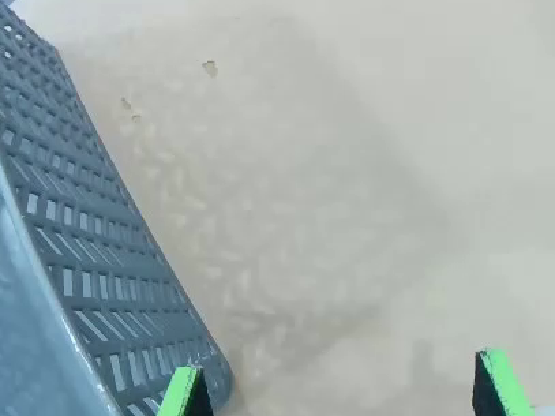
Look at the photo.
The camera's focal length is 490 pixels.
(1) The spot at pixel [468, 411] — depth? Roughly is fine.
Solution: 0.22 metres
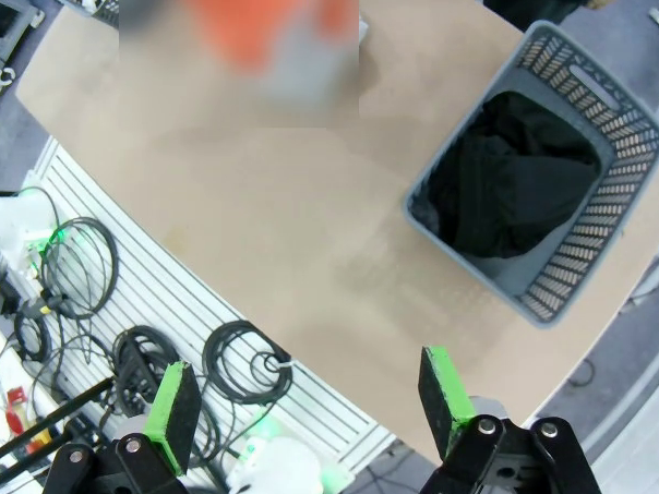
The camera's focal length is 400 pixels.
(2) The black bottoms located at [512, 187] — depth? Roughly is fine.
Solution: 0.37 metres
